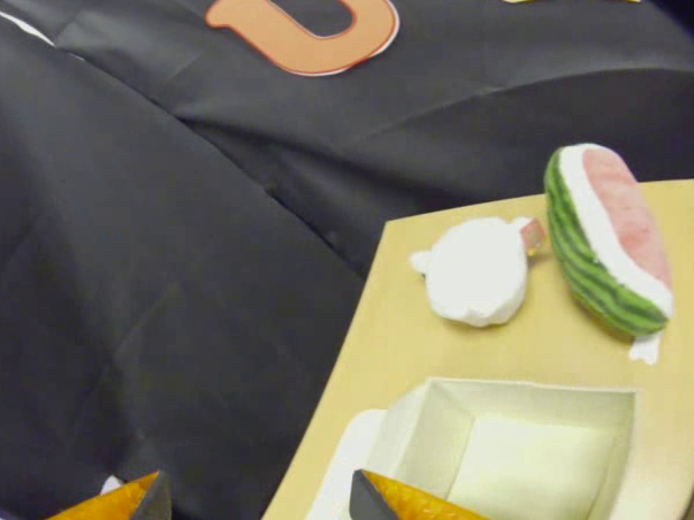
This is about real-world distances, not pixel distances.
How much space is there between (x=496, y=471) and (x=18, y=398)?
92.4 cm

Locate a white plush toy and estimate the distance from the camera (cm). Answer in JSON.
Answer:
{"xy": [475, 272], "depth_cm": 45.4}

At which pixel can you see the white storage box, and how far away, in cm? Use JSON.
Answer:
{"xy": [521, 390], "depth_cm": 28.4}

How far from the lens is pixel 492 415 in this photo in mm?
372

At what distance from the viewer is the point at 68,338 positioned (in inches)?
24.65

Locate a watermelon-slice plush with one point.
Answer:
(609, 238)

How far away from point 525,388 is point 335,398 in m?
0.35

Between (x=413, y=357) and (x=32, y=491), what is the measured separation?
0.99 metres

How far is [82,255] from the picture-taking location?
0.66 metres

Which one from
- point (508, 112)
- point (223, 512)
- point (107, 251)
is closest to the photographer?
point (508, 112)

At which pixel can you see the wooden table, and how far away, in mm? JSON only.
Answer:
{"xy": [398, 354], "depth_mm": 550}

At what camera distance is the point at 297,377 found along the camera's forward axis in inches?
40.07

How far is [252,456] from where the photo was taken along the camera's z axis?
921 millimetres

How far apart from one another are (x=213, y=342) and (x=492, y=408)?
2.374ft

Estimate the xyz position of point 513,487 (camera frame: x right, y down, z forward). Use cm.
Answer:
(20.3, 26.5, 30.1)

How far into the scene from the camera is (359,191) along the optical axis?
0.88 m

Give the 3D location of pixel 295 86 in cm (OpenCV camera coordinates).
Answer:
(-8.3, -41.1, 67.7)

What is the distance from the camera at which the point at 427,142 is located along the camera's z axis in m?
0.71

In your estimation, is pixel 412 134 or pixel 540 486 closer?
pixel 540 486

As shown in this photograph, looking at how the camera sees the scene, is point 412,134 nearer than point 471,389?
No

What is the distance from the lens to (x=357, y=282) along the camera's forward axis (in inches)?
44.98
